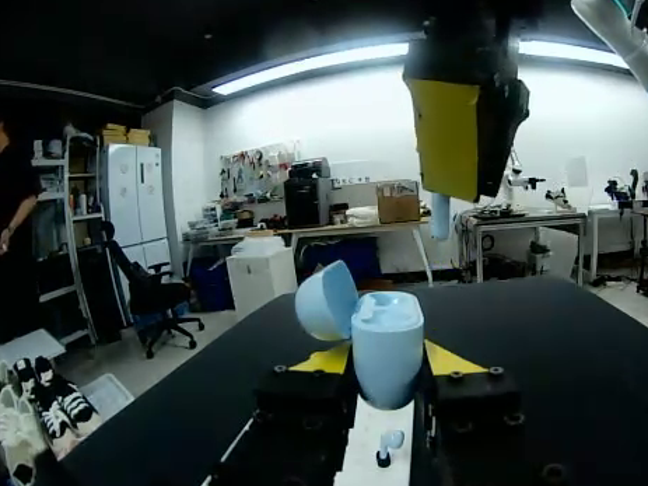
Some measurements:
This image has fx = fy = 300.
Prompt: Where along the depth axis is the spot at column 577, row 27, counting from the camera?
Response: 1.62 m.

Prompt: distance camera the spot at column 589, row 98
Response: 2.06 m.

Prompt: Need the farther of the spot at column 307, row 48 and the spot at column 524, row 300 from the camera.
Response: The spot at column 307, row 48.

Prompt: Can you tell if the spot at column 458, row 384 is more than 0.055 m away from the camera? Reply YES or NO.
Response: YES.

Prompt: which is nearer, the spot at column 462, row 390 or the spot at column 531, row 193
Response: The spot at column 462, row 390.

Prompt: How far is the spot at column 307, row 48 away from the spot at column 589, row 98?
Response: 3.36 m.

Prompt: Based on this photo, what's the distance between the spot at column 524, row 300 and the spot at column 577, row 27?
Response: 3.53 m.

